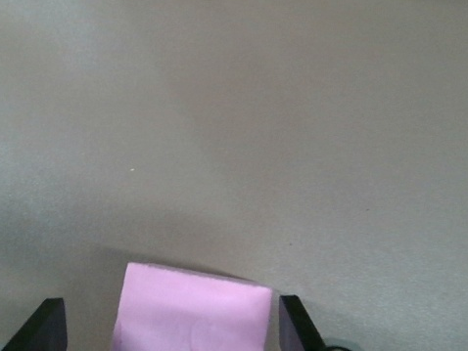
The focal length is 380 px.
How big is the sideways gap from the hand to the pink block, and which way? [centimetres] right 0.8
